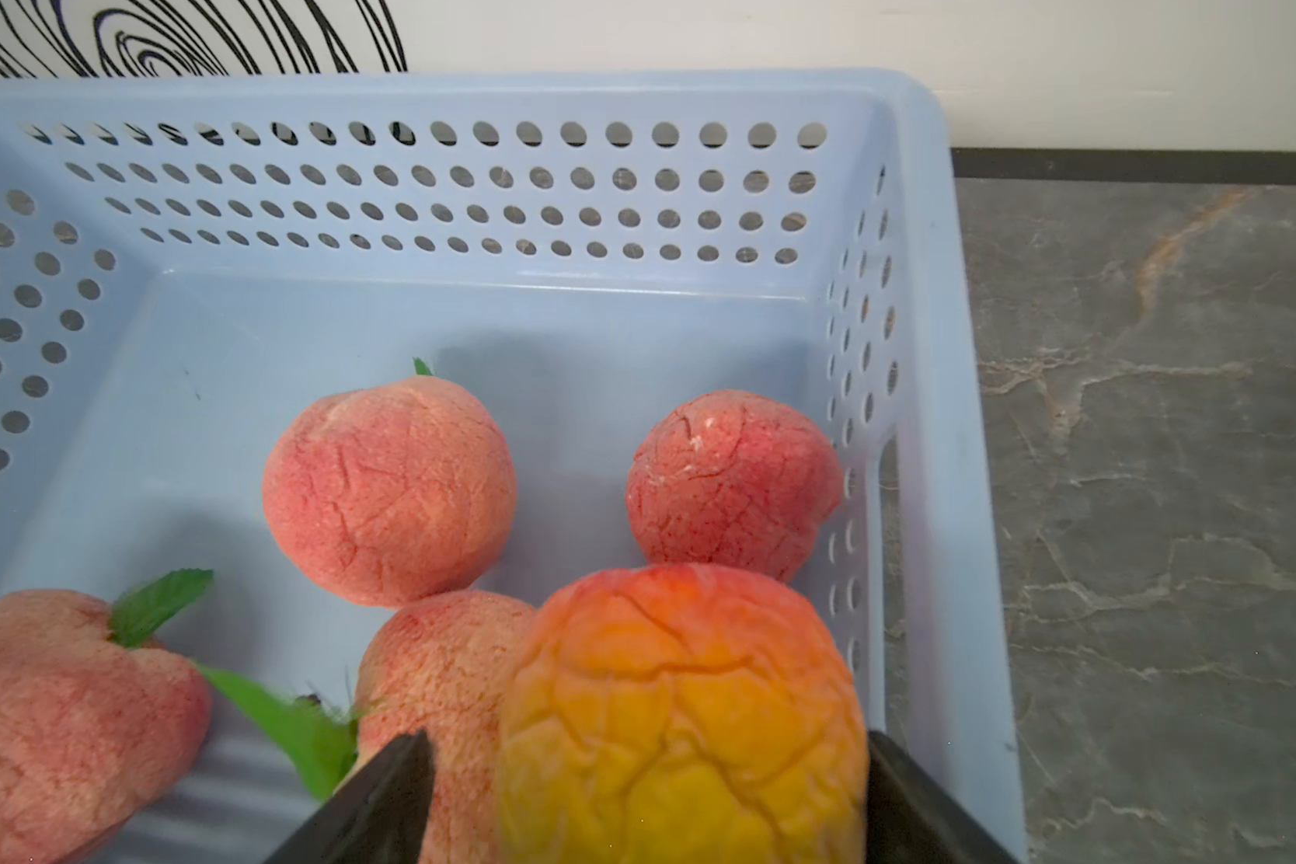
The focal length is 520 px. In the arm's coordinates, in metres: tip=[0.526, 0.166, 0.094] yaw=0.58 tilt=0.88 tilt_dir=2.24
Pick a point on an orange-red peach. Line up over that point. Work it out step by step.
Orange-red peach: at (686, 747)
Going straight down, the gripper lands at: (643, 756)
Gap right in the picture: about 0.009 m
Gap up in the picture: about 0.004 m
Picture right, in the arm's axes = (cos(yaw), sin(yaw)) = (cos(0.58), sin(0.58)) = (0.836, 0.548)
Picture up, in the arm's axes = (-sin(yaw), cos(yaw)) = (-0.548, 0.836)
Move = gap right * picture right + gap up * picture up = 0.009 * (0.836, 0.548) + 0.004 * (-0.548, 0.836) = (0.005, 0.008) m
New position = tip + move = (0.526, 0.166) + (0.005, 0.008) = (0.531, 0.174) m
Distance to move = sqrt(0.005^2 + 0.008^2) = 0.009 m
Lined up before moving (within 0.02 m)? 0.009 < 0.02, so yes
